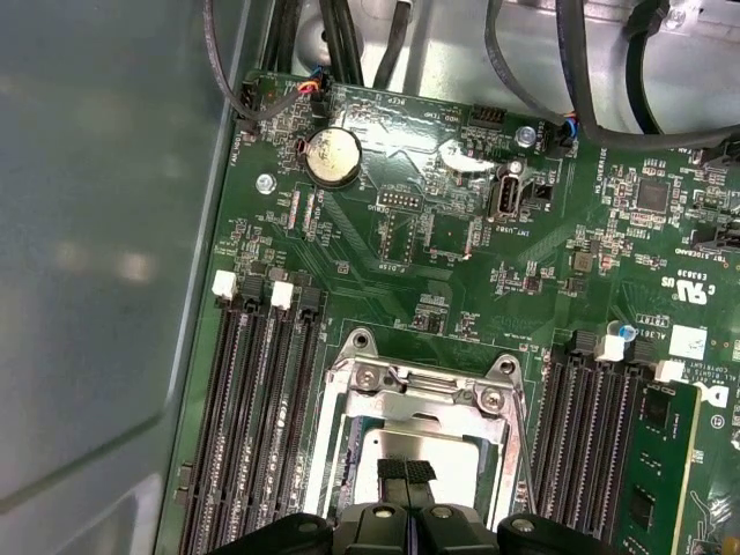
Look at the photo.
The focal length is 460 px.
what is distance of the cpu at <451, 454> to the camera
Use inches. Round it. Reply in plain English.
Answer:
Somewhere near 6 inches.
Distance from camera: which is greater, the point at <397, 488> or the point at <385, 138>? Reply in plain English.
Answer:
Farther: the point at <385, 138>
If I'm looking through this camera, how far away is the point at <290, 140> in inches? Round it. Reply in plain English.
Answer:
Looks like 7 inches.
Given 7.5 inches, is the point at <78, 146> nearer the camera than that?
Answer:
Yes.
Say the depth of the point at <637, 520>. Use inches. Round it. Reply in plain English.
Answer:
Maybe 6 inches.
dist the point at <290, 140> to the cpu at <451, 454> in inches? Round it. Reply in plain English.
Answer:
Looks like 5 inches.
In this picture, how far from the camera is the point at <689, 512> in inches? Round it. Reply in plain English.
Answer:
Maybe 7 inches.
